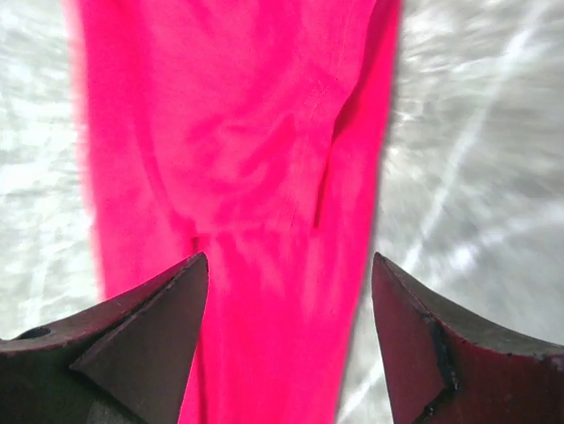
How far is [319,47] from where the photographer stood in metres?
0.230

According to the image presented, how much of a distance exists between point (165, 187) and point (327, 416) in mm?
209

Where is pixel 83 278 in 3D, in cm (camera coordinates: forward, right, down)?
(35.5, -17.5, 5.9)

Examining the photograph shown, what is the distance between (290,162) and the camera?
25.6 centimetres

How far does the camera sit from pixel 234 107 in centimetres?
26.3

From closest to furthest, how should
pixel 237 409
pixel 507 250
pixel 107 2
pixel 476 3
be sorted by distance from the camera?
1. pixel 476 3
2. pixel 507 250
3. pixel 107 2
4. pixel 237 409

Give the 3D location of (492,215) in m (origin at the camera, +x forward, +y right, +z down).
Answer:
(0.221, 0.122, 0.002)

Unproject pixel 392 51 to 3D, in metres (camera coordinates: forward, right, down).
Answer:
(0.218, 0.062, -0.090)

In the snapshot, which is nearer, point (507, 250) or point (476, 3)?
point (476, 3)

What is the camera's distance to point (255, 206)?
27.4 cm

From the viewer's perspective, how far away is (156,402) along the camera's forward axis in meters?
0.099

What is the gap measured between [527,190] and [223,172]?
190 millimetres

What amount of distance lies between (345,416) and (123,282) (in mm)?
207

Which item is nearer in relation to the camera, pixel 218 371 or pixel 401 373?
pixel 401 373

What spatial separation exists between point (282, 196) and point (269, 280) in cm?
6.3

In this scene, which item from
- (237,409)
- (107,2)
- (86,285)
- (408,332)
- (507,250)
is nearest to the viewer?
(408,332)

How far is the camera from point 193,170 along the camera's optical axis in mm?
286

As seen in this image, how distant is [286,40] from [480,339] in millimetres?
213

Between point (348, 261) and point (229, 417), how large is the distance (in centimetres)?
17.0

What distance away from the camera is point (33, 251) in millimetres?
372

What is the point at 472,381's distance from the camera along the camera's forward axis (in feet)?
0.188

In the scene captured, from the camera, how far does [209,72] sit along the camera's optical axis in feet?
0.866

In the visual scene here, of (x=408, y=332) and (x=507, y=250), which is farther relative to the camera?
(x=507, y=250)
